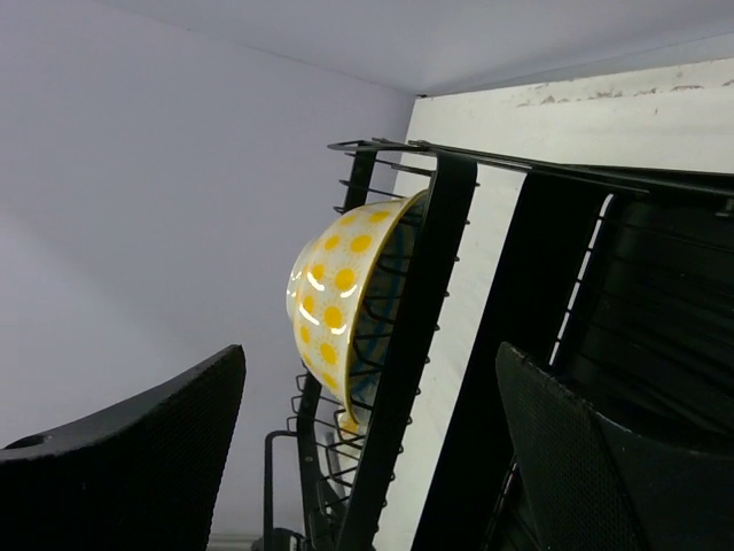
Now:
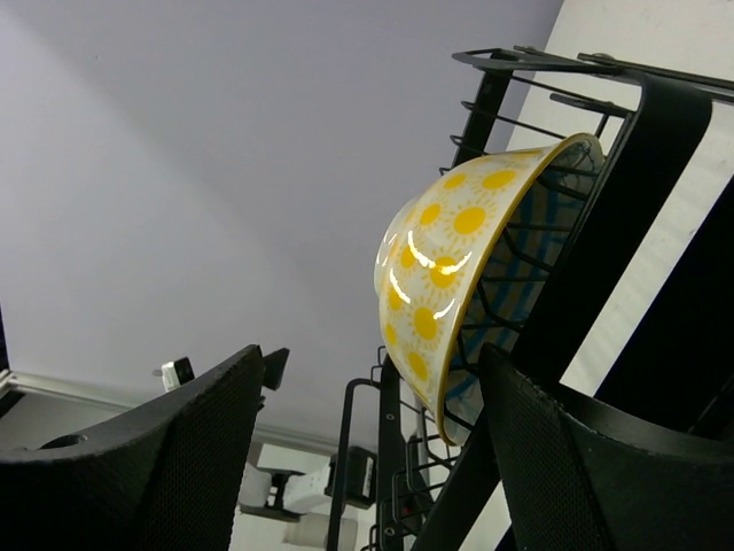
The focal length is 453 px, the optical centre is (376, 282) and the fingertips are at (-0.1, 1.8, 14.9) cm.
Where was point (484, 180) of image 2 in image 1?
[368, 218]
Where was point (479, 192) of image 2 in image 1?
[365, 226]
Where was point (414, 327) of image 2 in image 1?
[325, 322]
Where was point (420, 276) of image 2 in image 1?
[327, 284]
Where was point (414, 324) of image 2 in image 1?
[324, 320]
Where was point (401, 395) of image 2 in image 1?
[317, 437]
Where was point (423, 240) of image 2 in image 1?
[328, 260]
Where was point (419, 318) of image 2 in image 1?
[328, 314]
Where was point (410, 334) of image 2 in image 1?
[321, 328]
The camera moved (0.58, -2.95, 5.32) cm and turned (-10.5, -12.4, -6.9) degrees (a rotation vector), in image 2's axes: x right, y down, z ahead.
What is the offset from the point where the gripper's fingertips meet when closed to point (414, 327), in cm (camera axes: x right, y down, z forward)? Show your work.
Match in image 1: (325, 322)
Lens distortion: small
With the camera's turn undone = (325, 322) rotated by (10.5, 12.4, 6.9) degrees = (424, 238)
Parallax in y = 238 - 327 = -89 px
Pixels from centre = 238 - 282 = -44 px
Depth = (focal length * move down - pixels from centre * move ahead) / parallax = (453 * (-2.95) - (-44) * 5.32) / (-89) = (-1336.35 - (-234.08)) / (-89) = -1102.27 / (-89) = 12.4 cm
Right of the camera = (x - centre x) * depth / focal length = (414 - 376) * 12.4 / 453 = 1.0 cm
Down from the camera = (y - centre y) * depth / focal length = (327 - 282) * 12.4 / 453 = 1.2 cm
Offset = (right, down, depth) - fingertips = (1.0, 1.2, 12.4) - (-0.1, 1.8, 14.9) = (1.1, -0.6, -2.5) cm
Between the fingers? no
